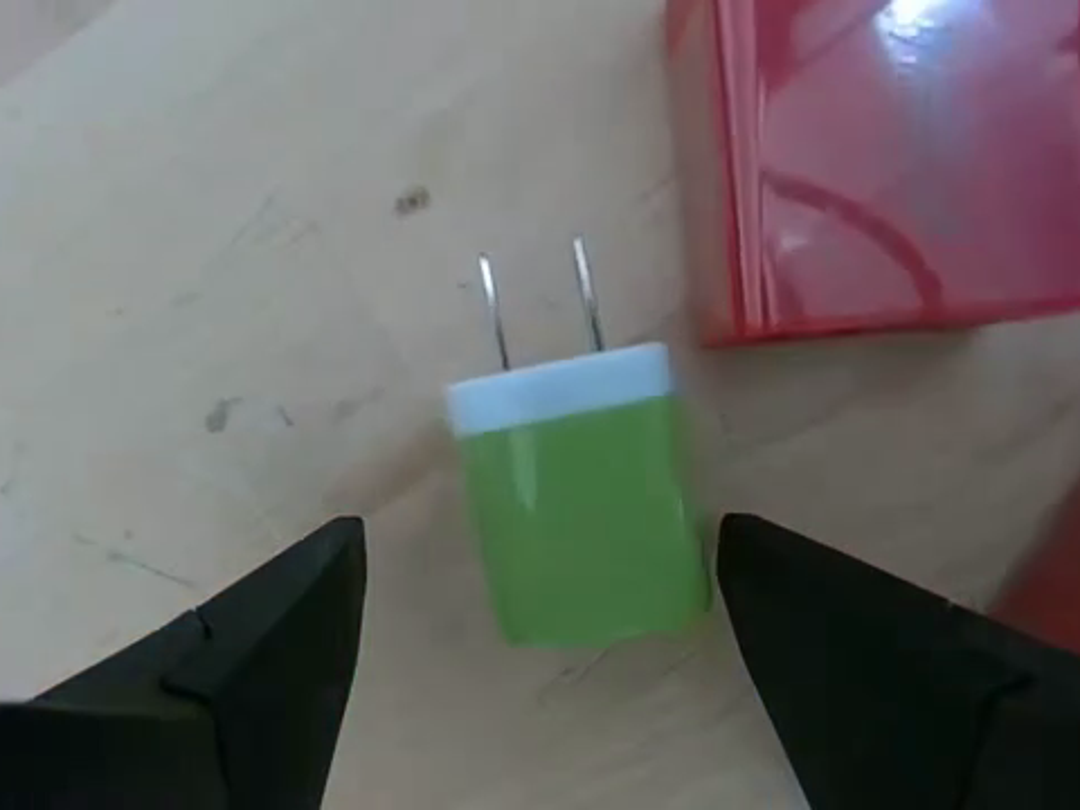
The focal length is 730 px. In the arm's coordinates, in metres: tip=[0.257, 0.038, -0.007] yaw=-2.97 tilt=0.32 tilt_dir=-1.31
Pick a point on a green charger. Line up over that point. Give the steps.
Green charger: at (579, 518)
Where the gripper would land: (539, 539)
Offset right in the image ≈ 0.005 m
Offset up in the image ≈ 0.006 m
Image right, in the arm's axes = (cos(yaw), sin(yaw)) = (cos(-2.97), sin(-2.97)) = (-0.985, -0.171)
Image up, in the arm's axes = (-sin(yaw), cos(yaw)) = (0.171, -0.985)
Move = offset right × image right + offset up × image up = 0.005 × (-0.985, -0.171) + 0.006 × (0.171, -0.985) = (-0.004, -0.007) m
Target = tip + move = (0.257, 0.038) + (-0.004, -0.007) = (0.253, 0.031) m
Distance to move = √((-0.004)² + (-0.007)²) = 0.008 m
Lined up already (within 0.02 m)? 0.008 < 0.02, so yes
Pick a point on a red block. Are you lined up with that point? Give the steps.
Red block: at (883, 156)
Where the gripper would land: (539, 539)
Offset right in the image ≈ 0.042 m
Offset up in the image ≈ 0.052 m
Image right, in the arm's axes = (cos(yaw), sin(yaw)) = (cos(-2.97), sin(-2.97)) = (-0.985, -0.171)
Image up, in the arm's axes = (-sin(yaw), cos(yaw)) = (0.171, -0.985)
Move = offset right × image right + offset up × image up = 0.042 × (-0.985, -0.171) + 0.052 × (0.171, -0.985) = (-0.032, -0.058) m
Target = tip + move = (0.257, 0.038) + (-0.032, -0.058) = (0.225, -0.020) m
Distance to move = √((-0.032)² + (-0.058)²) = 0.066 m
Lined up (within 0.02 m)? 0.066 ≥ 0.02, so no
